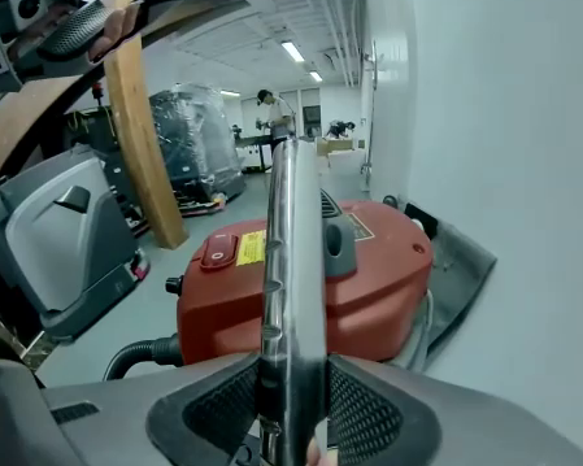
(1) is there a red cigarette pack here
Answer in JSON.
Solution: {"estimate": false}
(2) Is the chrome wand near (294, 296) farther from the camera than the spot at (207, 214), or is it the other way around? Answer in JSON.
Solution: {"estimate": "spot at (207, 214)"}
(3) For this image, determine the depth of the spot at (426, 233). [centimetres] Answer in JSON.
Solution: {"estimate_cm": 26.1}
